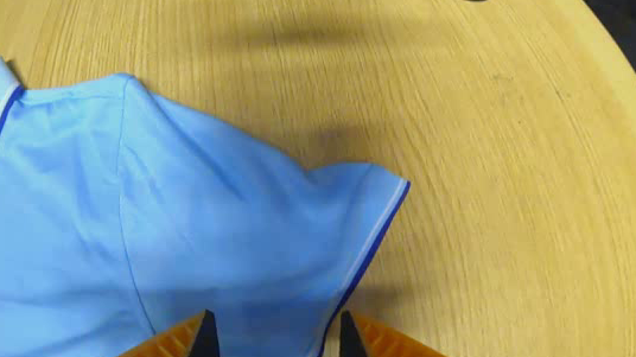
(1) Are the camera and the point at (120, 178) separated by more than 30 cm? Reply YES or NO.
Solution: NO
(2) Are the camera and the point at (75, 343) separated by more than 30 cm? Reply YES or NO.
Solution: NO
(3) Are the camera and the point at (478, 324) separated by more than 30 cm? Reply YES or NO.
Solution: NO
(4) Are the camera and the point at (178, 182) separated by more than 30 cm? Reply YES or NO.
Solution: NO
